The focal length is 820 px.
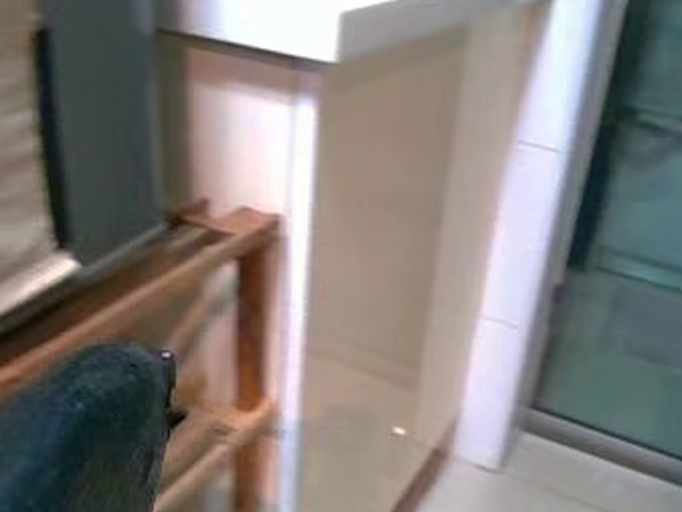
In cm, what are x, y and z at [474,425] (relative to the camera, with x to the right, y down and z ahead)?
(20.4, 25.8, 123.7)

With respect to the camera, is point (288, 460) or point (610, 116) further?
point (610, 116)

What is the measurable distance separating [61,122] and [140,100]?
0.07 meters

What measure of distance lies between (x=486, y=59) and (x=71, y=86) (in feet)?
1.83

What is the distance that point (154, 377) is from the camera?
3.66 inches

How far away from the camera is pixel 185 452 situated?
0.67 m

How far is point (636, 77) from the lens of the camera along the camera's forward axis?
1.13m

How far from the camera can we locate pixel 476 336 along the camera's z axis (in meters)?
1.19

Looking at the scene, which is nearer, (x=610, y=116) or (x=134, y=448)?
(x=134, y=448)

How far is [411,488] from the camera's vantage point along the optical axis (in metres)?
1.22

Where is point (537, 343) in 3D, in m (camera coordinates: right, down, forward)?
(0.297, 0.131, 1.227)

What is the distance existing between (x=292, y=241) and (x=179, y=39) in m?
0.17

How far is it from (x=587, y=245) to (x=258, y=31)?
2.625 feet

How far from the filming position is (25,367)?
1.469 ft

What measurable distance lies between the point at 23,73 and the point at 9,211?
6.9cm

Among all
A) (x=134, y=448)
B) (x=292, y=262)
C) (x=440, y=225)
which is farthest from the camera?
(x=440, y=225)

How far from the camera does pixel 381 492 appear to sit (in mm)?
1003

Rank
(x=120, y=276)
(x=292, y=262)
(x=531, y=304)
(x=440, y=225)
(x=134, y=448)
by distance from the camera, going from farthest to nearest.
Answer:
(x=531, y=304) > (x=440, y=225) > (x=292, y=262) > (x=120, y=276) > (x=134, y=448)

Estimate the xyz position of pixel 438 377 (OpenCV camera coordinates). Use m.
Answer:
(0.129, 0.160, 1.078)

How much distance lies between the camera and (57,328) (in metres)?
0.48

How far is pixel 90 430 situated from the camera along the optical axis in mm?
75

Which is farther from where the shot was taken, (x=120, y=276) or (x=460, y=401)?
(x=460, y=401)

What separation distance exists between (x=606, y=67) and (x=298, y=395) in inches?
25.71
